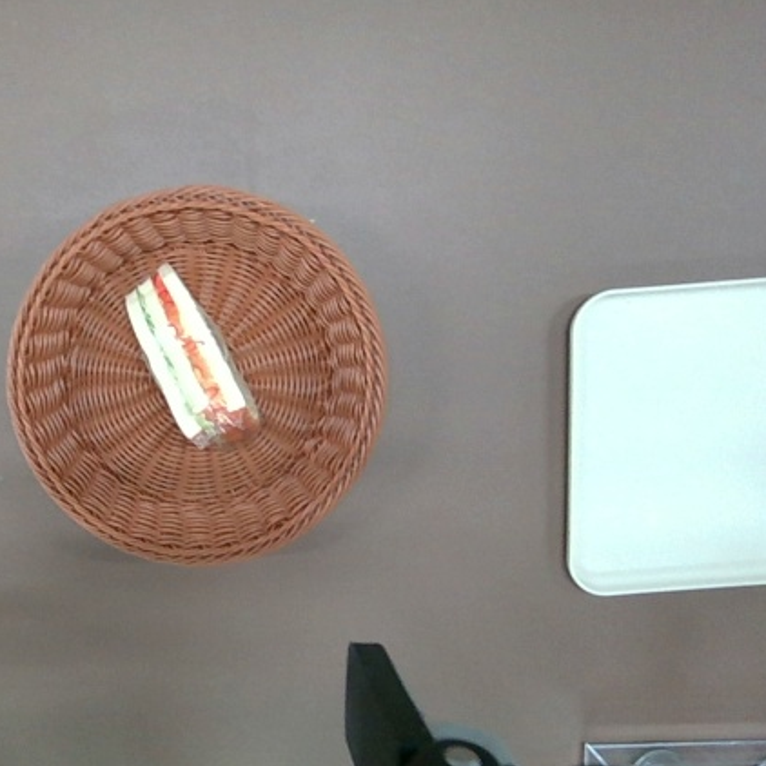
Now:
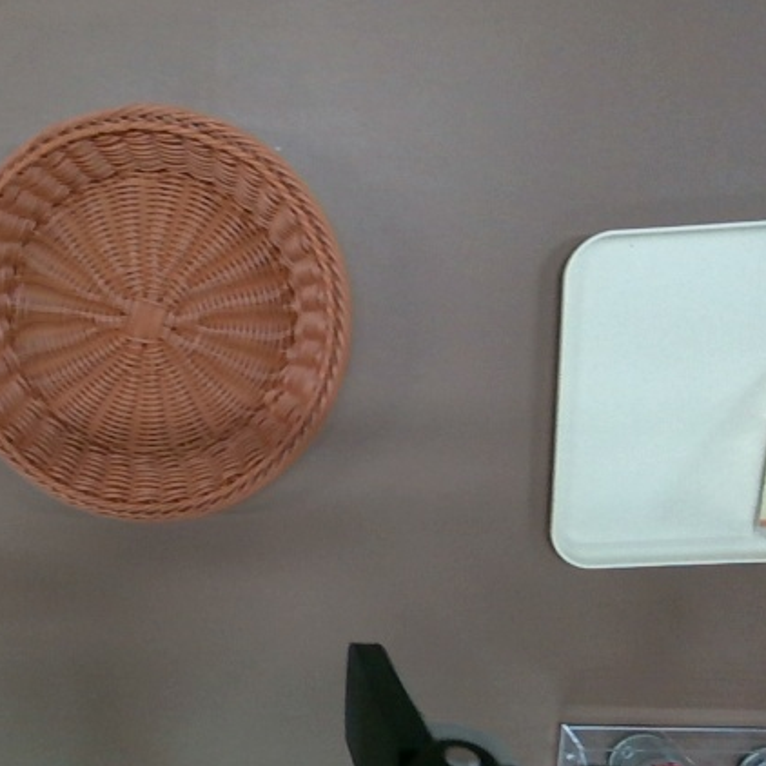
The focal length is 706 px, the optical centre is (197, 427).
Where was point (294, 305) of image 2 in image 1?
[331, 361]
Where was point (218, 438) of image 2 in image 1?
[262, 485]
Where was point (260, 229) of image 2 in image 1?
[298, 293]
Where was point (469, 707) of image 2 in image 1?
[498, 731]
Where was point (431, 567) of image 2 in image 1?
[459, 599]
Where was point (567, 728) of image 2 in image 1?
[590, 747]
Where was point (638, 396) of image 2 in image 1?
[641, 437]
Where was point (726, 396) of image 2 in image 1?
[719, 435]
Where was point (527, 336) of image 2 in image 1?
[540, 385]
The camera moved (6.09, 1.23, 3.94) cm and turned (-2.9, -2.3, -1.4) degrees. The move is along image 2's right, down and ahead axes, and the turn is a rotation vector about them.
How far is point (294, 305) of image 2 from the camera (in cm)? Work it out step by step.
Match in image 1: (331, 361)
Lens distortion: small
Corrected for the turn = (331, 361) rotated by (2.9, 2.3, 1.4) degrees = (364, 328)
Parallax in x = 364 − 294 = 70 px
Pixels from centre = 364 − 197 = 167 px
Depth = (focal length × move right − pixels from centre × move ahead) ÷ parallax = (706 × 6.09 − 167 × 3.94) ÷ 70 = (4299.54 − 657.98) ÷ 70 = 3641.56 ÷ 70 = 52.0 cm
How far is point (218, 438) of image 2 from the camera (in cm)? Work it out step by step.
Match in image 1: (262, 485)
Lens distortion: small
Corrected for the turn = (262, 485) rotated by (2.9, 2.3, 1.4) degrees = (289, 451)
Parallax in x = 289 − 218 = 71 px
Pixels from centre = 289 − 197 = 92 px
Depth = (focal length × move right − pixels from centre × move ahead) ÷ parallax = (706 × 6.09 − 92 × 3.94) ÷ 71 = (4299.54 − 362.48) ÷ 71 = 3937.06 ÷ 71 = 55.5 cm
